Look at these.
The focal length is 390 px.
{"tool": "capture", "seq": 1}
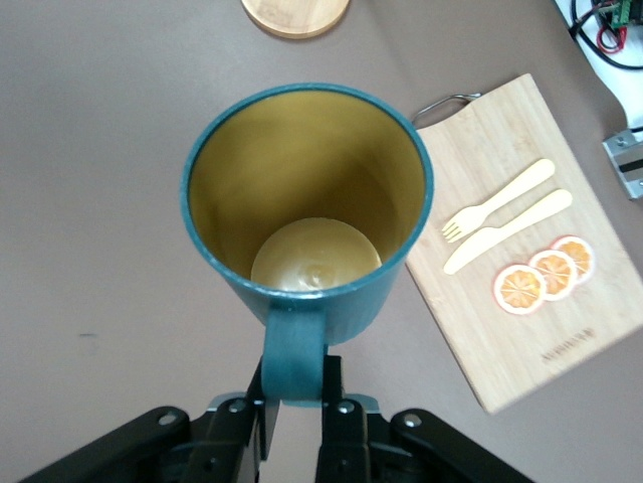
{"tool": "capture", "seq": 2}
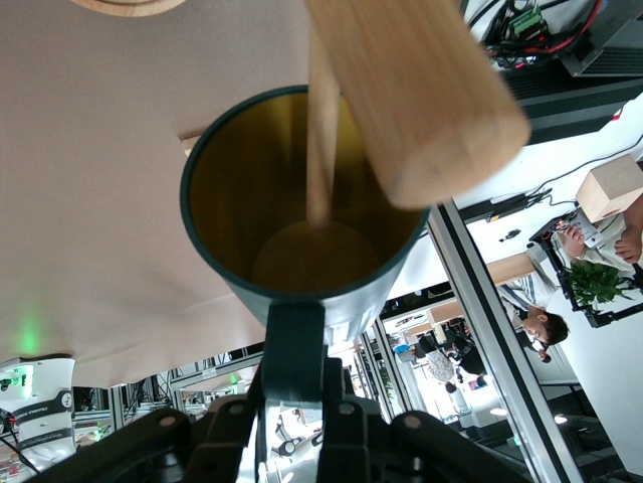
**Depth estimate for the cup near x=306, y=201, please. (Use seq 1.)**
About 0.197 metres.

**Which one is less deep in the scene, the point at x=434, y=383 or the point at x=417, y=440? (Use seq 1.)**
The point at x=417, y=440.

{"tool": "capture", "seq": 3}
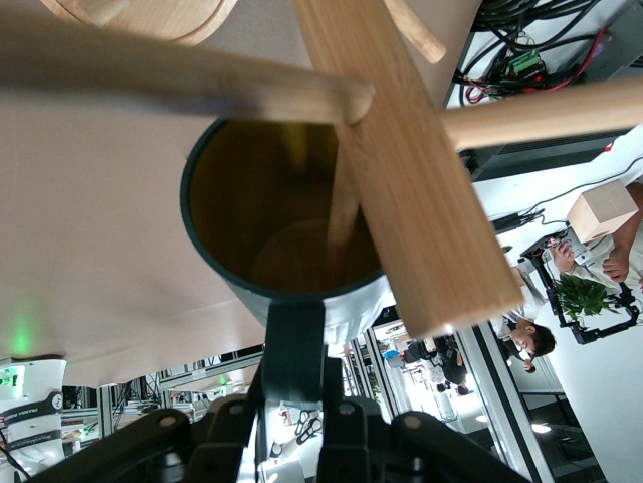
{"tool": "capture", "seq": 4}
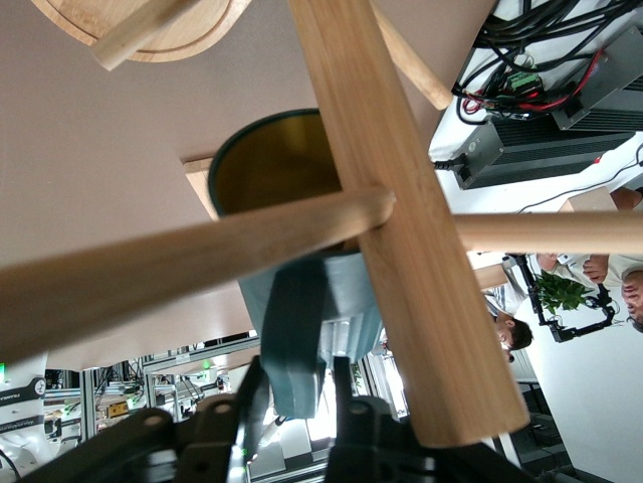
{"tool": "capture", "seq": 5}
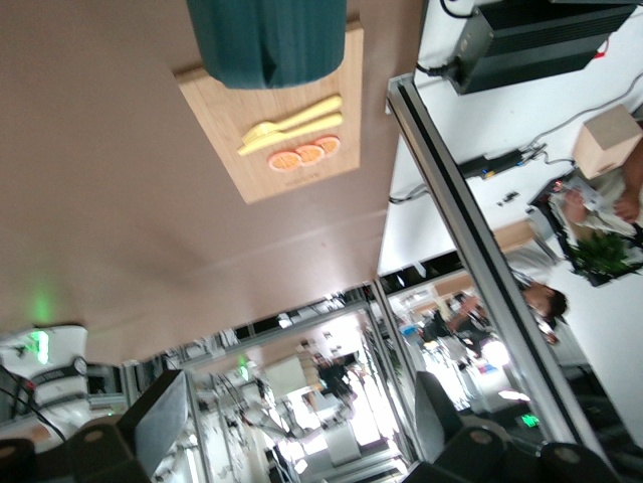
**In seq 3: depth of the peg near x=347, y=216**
About 0.120 metres.

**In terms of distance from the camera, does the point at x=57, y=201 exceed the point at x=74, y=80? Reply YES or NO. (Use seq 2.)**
YES.

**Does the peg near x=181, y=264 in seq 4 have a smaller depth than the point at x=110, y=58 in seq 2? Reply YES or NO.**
YES.

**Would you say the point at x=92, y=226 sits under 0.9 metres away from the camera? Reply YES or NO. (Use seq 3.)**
YES.

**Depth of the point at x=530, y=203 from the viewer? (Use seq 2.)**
About 1.060 metres.

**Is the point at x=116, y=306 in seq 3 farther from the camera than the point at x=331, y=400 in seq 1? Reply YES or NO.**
YES.

